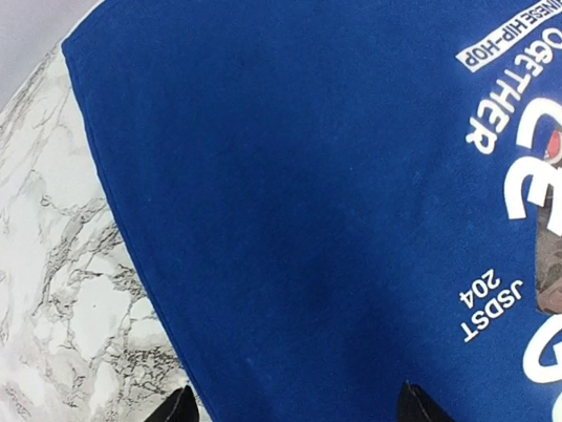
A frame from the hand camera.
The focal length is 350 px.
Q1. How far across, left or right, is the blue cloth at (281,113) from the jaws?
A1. Left by 0.7 cm.

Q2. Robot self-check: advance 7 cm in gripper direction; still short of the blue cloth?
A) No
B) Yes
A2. B

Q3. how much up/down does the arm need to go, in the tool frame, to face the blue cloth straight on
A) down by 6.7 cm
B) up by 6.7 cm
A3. B

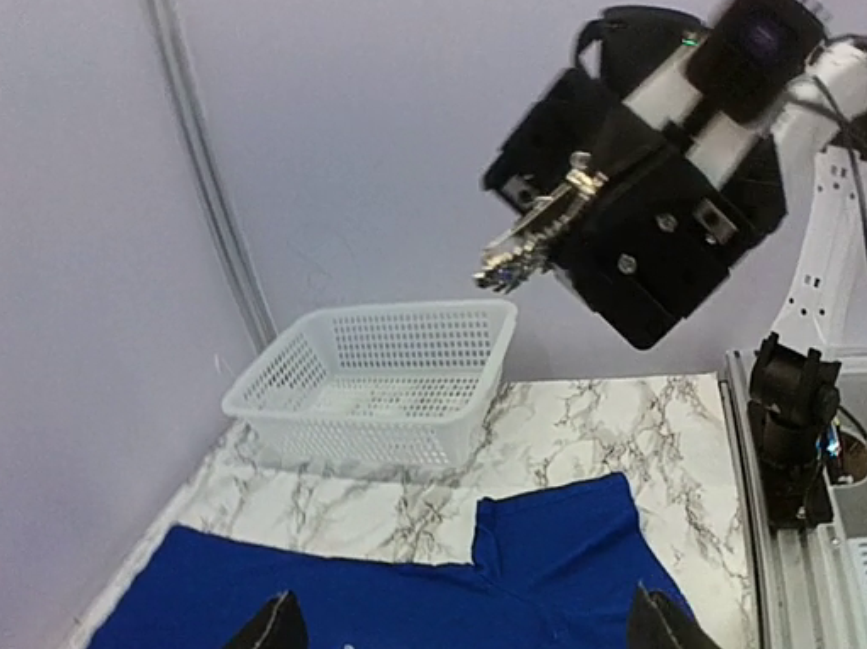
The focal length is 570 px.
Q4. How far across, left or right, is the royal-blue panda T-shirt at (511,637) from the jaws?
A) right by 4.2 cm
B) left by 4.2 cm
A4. A

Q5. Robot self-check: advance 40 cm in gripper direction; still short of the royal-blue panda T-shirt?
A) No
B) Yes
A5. A

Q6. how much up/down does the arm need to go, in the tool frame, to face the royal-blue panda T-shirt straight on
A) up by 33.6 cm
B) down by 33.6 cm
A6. B

